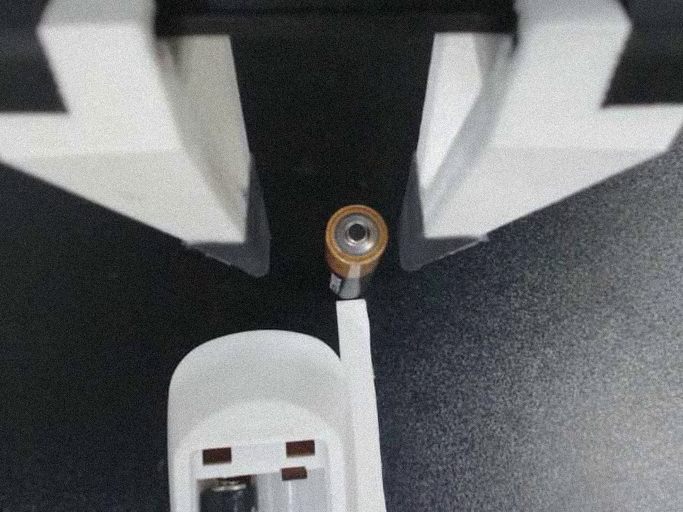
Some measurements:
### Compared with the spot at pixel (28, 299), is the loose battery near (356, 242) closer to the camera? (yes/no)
Yes

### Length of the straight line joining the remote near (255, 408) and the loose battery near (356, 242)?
roughly 1.9 inches

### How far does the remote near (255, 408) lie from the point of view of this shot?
Somewhere near 6.4 inches.

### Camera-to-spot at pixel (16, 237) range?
7.6 inches from the camera.

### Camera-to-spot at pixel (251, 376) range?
I'd estimate 6.6 inches.

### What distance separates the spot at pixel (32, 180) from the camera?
Close to 7.8 inches.

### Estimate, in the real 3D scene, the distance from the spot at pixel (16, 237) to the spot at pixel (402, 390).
Estimated: 4.6 inches.

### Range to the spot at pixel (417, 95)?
Approximately 8.2 inches.

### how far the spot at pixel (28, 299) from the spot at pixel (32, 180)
1.4 inches or so.

